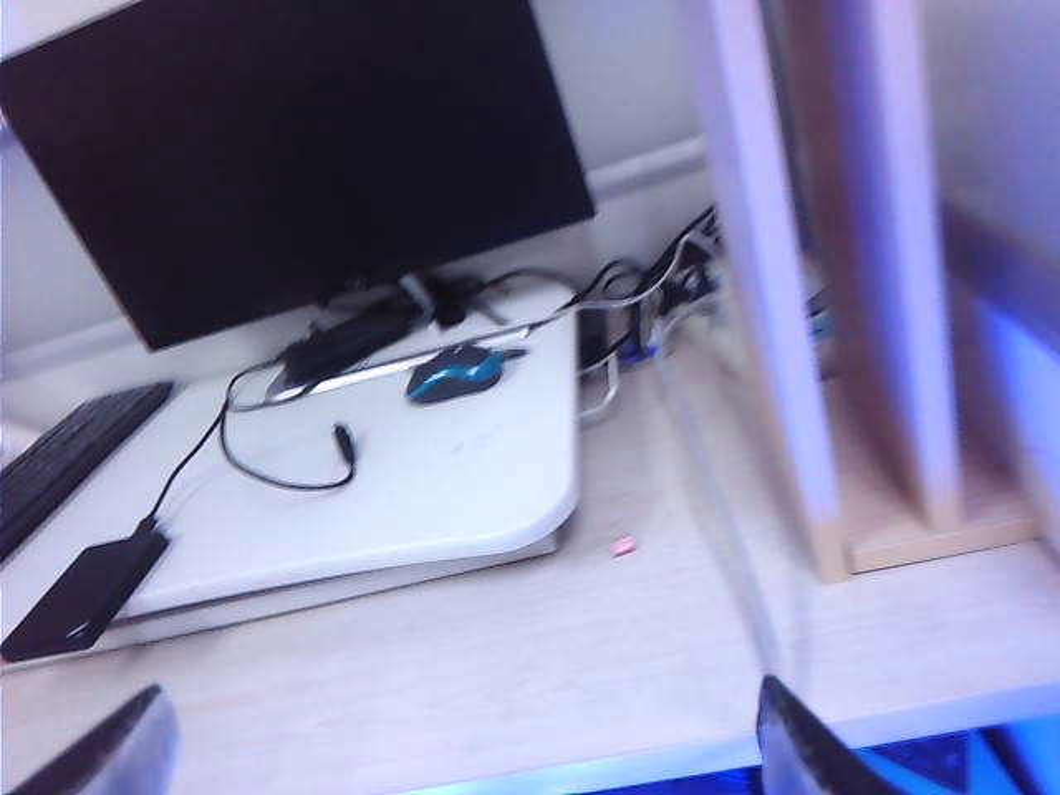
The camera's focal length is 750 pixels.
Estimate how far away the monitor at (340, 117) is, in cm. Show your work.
Real size ~ 53.7 cm
Endpoints: (57, 202), (546, 56)
Apparent size = sqrt((546 - 57)**2 + (202 - 56)**2) = 510 px
Distance from the camera = focal length * real size / apparent size = 750 * 53.7 / 510 = 79.0 cm
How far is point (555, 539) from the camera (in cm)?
55.7
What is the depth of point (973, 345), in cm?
45.1
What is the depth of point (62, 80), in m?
0.745
